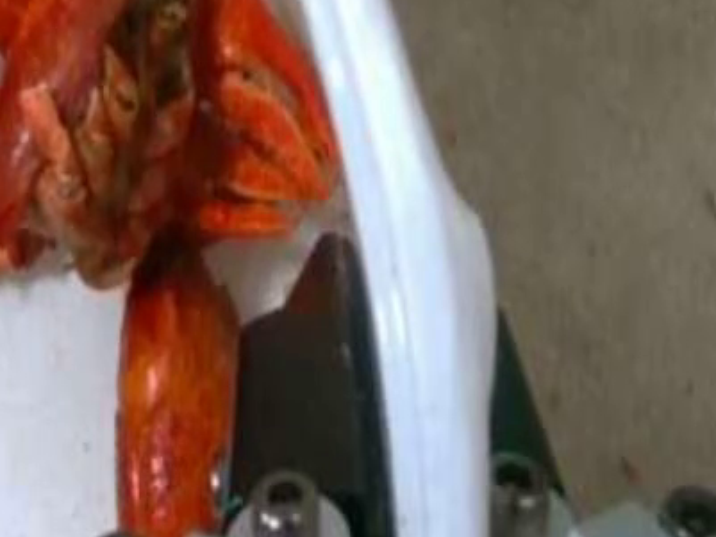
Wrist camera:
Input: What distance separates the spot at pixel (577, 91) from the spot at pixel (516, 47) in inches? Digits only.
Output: 2.1
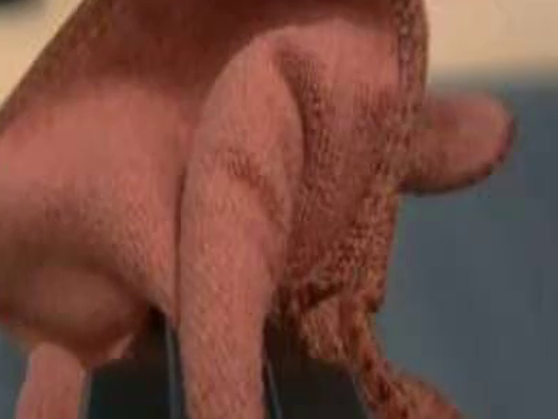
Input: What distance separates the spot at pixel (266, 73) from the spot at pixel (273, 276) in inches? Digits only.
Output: 1.3
